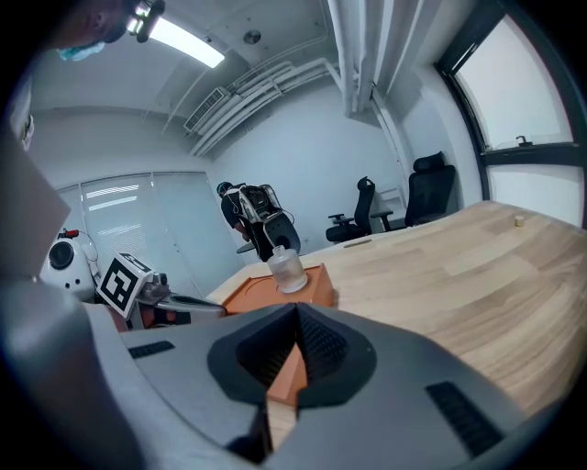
Q: Please tell me whether the surface at (209, 124) or the bottle @ (286, 267) is farther from the camera.
(A) the bottle @ (286, 267) (B) the surface at (209, 124)
A: B
Q: Between the box @ (274, 292) and the surface at (333, 339), what's closest to the camera?
(A) the box @ (274, 292) (B) the surface at (333, 339)
A: B
Q: How far is it from the bottle @ (286, 267) over to the box @ (274, 292)?
(A) 5cm (B) 8cm (C) 3cm (D) 13cm
A: B
